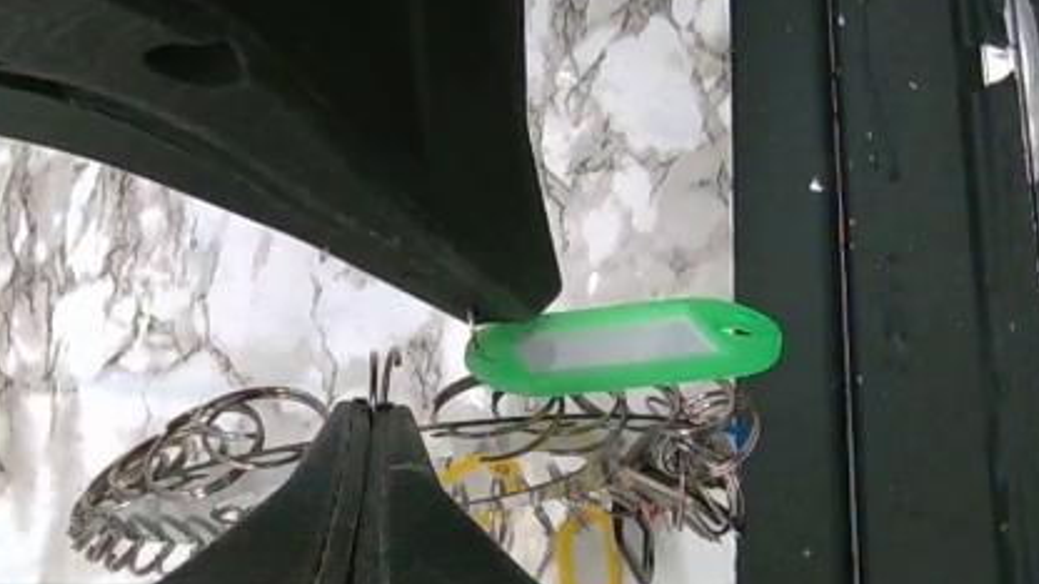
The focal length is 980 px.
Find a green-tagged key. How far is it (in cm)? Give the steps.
Location: (578, 353)
Edge pixels: (468, 364), (779, 330)
Span in the image = sqrt((779 - 468)**2 + (364 - 330)**2) = 313 px
Physical span ~ 4.6 cm
Distance from the camera = focal length * physical span / span in the image = 980 * 4.6 / 313 = 14.4 cm
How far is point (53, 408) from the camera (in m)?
0.401
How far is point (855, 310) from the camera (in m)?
0.338
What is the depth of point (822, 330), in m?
0.339
